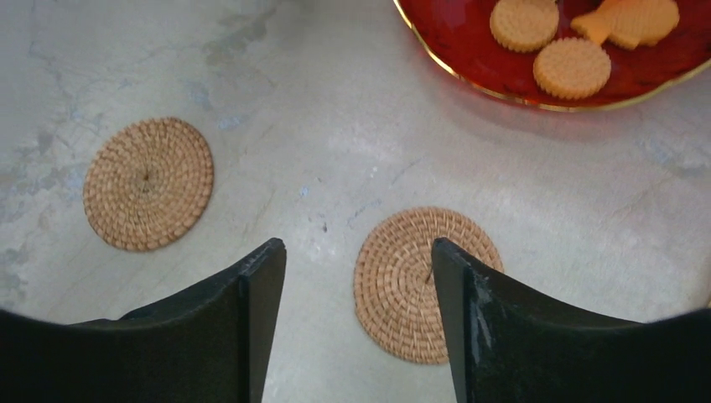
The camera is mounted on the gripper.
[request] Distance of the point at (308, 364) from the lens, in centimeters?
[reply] 23.7
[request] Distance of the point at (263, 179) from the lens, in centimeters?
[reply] 27.2
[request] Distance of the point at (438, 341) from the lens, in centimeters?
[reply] 22.8
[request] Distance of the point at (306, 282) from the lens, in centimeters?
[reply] 25.0
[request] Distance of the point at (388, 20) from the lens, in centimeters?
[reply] 29.2
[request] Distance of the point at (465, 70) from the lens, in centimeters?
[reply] 26.3
